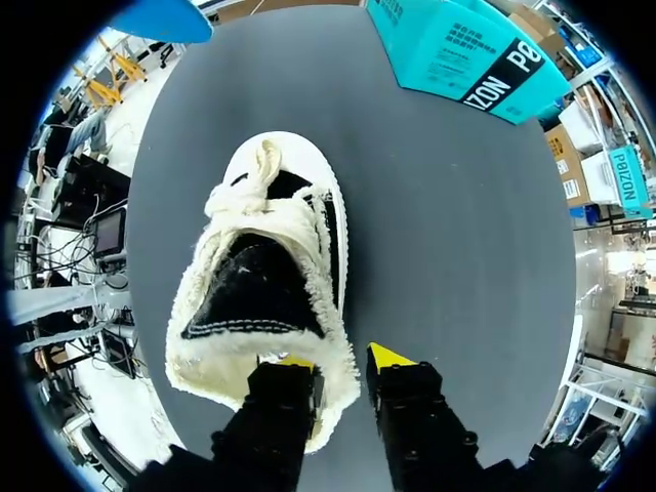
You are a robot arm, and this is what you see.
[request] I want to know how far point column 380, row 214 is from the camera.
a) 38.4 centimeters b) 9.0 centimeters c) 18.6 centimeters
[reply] c) 18.6 centimeters
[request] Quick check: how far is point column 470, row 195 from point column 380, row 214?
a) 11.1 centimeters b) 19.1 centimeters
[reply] a) 11.1 centimeters
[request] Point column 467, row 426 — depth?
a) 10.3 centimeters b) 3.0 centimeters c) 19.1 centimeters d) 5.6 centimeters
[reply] c) 19.1 centimeters
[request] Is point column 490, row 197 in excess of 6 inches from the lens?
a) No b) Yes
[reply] b) Yes
